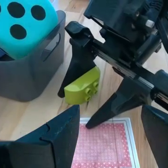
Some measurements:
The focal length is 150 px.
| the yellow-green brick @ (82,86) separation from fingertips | 0.104 m |
